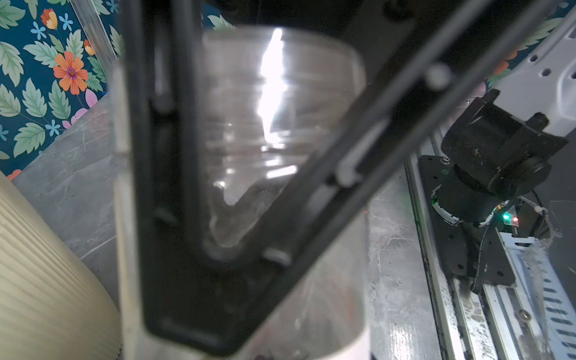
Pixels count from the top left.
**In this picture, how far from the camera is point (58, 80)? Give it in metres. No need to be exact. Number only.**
0.53

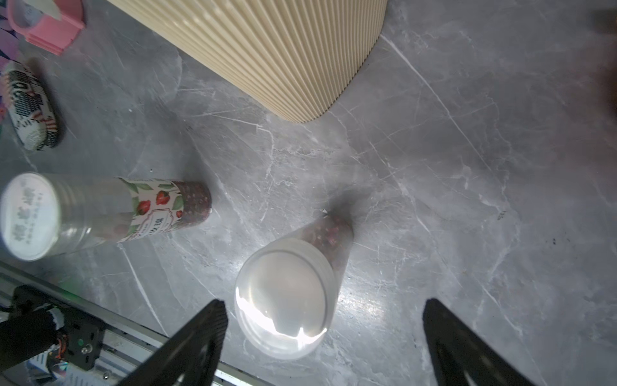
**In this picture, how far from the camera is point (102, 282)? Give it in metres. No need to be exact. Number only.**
0.37

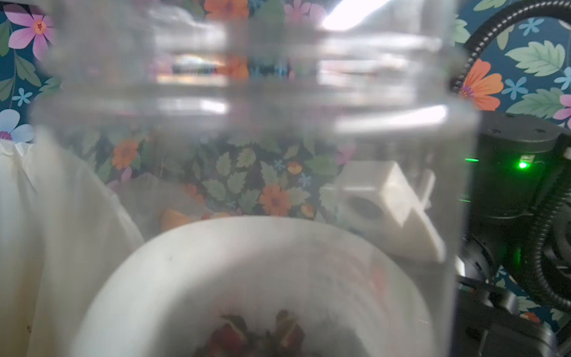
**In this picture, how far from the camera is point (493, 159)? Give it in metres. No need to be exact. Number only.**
0.19

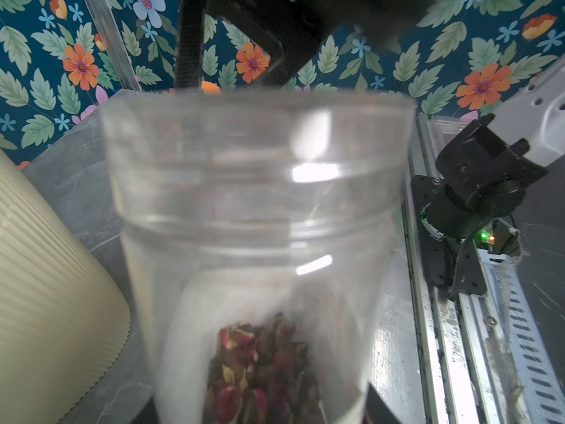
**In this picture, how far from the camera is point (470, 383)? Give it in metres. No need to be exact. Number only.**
0.27

